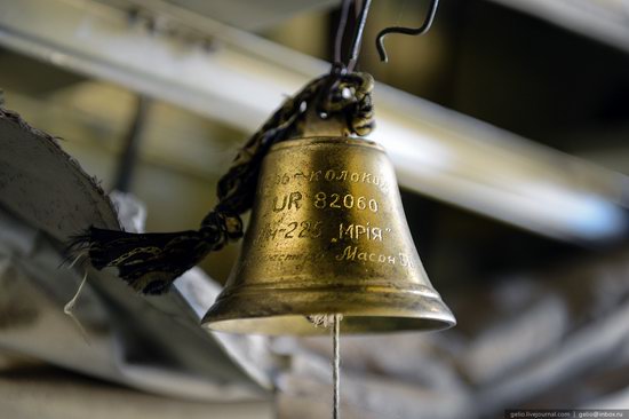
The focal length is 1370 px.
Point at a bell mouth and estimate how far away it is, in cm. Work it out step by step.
Position in the image: (328, 301)
Edge pixels: (207, 313), (447, 310)
Size in the image = √((447 - 207)² + (313 - 310)²) = 240 px
Actual size ≈ 9.9 cm
Depth = focal length × actual size / size in the image = 1370 × 9.9 / 240 = 56.5 cm
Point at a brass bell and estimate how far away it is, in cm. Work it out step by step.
Position in the image: (328, 247)
Edge pixels: (319, 332), (340, 137)
Size in the image = √((340 - 319)² + (332 - 137)²) = 196 px
Actual size ≈ 8.3 cm
Depth = focal length × actual size / size in the image = 1370 × 8.3 / 196 = 58.0 cm
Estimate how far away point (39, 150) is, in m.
0.574
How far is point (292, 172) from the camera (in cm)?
59.7
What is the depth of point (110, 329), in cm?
66.8
